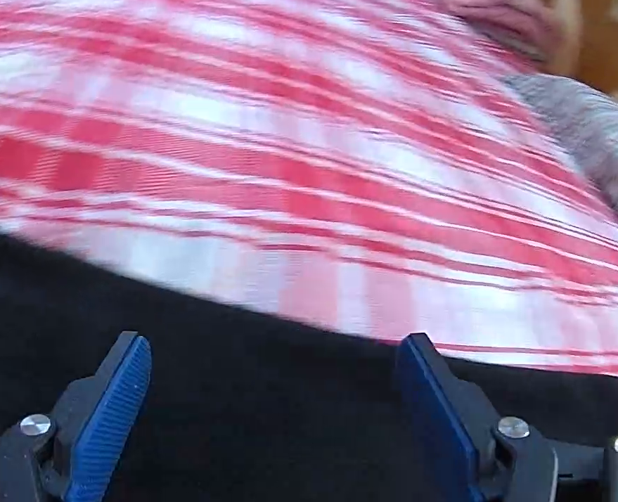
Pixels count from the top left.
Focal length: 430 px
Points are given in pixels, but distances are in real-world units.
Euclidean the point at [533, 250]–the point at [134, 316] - 266 millimeters.
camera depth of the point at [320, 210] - 232 millimeters.
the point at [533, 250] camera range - 285 millimeters.
